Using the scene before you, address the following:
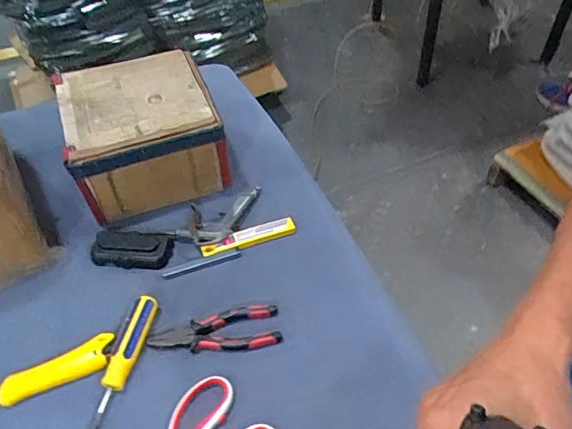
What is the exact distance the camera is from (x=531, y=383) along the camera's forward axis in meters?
0.28

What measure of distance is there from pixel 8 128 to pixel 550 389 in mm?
884

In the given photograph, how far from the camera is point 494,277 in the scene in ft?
5.10

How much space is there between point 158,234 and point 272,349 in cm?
24.1

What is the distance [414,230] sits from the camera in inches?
65.42

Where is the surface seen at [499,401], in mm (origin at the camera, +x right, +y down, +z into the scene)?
(122, 107, 277)

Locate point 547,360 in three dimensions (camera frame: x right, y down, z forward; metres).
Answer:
(0.154, 0.086, 0.286)

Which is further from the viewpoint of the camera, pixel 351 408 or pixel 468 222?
pixel 468 222

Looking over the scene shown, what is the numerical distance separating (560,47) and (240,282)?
206.8 centimetres

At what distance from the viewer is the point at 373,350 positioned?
23.15 inches

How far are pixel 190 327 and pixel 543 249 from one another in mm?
1425

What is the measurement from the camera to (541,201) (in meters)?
1.72

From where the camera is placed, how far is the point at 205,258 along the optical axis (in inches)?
26.30

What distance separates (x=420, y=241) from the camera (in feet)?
5.36

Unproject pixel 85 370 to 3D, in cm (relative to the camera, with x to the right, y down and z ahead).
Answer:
(-23.3, 18.2, 56.5)

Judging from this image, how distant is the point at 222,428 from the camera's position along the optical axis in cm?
51.1

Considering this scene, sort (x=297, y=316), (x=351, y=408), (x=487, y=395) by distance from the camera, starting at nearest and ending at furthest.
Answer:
1. (x=487, y=395)
2. (x=351, y=408)
3. (x=297, y=316)

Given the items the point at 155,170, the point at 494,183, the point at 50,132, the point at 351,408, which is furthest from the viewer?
the point at 494,183

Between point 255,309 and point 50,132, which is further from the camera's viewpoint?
point 50,132

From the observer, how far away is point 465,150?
1905 millimetres

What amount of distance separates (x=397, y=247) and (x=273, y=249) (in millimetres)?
1007

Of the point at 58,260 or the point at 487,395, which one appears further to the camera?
the point at 58,260

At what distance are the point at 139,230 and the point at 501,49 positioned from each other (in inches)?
78.22
